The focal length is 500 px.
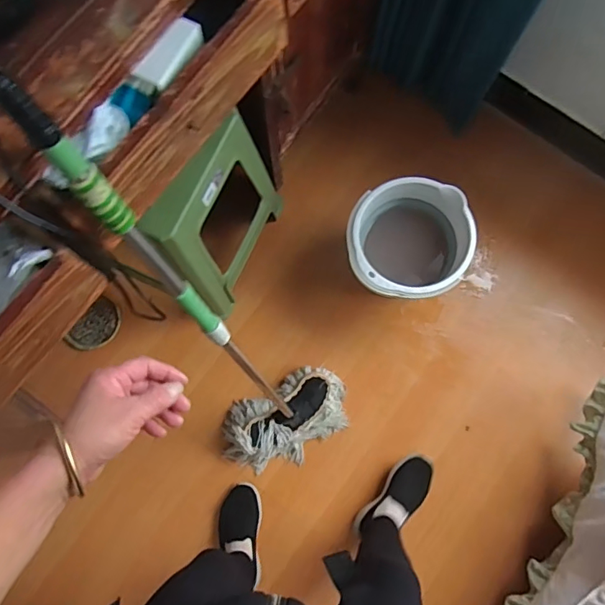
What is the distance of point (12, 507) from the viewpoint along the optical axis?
35.1 cm

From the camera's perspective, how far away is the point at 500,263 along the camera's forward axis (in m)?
1.387

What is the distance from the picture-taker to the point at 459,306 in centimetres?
138.0

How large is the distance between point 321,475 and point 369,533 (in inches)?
8.09

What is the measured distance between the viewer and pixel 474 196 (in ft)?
4.523

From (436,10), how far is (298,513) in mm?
1276

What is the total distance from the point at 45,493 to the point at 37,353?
310 mm

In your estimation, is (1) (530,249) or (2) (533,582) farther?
(1) (530,249)

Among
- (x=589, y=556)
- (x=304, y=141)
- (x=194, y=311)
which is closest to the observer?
(x=194, y=311)

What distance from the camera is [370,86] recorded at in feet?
5.061

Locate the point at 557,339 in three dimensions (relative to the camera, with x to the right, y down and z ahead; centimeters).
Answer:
(69.6, 10.3, 135.3)

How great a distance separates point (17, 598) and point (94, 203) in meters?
1.077

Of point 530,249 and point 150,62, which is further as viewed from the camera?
point 530,249

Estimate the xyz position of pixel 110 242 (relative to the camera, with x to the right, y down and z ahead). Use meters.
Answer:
(-0.257, -0.080, 0.664)

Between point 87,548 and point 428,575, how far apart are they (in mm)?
832

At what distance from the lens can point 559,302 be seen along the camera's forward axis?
1.414 meters

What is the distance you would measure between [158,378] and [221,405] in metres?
0.866

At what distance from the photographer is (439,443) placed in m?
1.279

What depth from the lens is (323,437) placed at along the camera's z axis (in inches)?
50.46

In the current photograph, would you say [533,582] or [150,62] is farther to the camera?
[533,582]

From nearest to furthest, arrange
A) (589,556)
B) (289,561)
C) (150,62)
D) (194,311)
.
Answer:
(150,62), (194,311), (589,556), (289,561)

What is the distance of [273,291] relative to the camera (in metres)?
1.366

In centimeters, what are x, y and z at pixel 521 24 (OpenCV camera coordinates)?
(45.2, -57.2, 103.3)
